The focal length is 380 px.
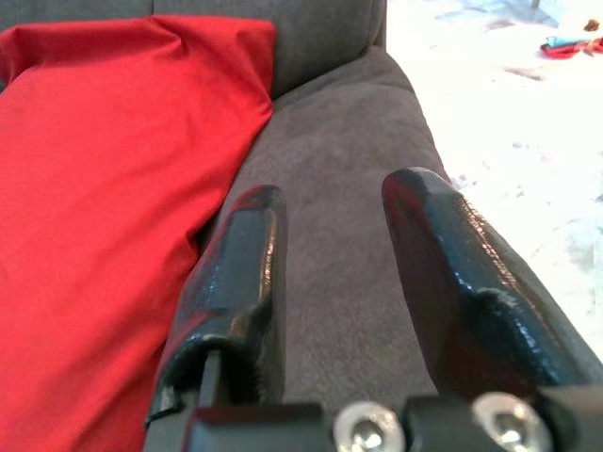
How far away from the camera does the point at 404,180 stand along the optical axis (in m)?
0.087

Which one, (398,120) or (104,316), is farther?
(398,120)

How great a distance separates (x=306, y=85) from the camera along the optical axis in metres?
0.516

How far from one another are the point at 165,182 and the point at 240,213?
12.31 inches

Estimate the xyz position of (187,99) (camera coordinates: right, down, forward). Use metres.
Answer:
(-0.130, -0.142, 0.442)

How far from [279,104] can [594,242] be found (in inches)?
36.33

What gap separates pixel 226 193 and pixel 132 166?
0.094m

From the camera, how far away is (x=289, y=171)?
36.0cm

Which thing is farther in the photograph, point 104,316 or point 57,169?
point 57,169

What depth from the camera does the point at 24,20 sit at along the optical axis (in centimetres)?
51.7

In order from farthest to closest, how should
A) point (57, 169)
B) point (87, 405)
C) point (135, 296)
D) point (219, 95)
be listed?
point (219, 95), point (57, 169), point (135, 296), point (87, 405)

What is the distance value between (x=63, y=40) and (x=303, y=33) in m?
0.311

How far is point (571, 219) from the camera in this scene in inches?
40.34

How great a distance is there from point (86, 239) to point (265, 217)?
0.958 feet

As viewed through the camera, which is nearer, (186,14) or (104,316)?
(104,316)

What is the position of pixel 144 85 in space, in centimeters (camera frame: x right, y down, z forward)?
(-18.2, -16.0, 44.9)

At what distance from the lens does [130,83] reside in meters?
0.452

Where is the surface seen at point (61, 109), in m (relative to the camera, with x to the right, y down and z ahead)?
(-0.271, -0.128, 0.435)

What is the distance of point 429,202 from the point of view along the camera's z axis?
0.238ft

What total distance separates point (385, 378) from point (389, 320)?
36 millimetres

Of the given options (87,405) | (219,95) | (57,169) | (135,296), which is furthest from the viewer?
(219,95)

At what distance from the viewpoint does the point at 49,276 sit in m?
0.286

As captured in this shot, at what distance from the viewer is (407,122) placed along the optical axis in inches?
16.26
